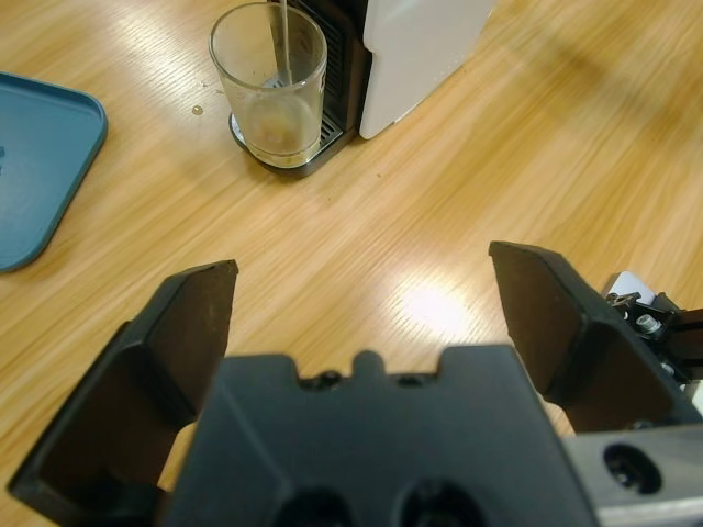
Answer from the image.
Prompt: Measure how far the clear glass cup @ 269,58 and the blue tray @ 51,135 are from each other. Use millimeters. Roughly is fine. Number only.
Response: 203

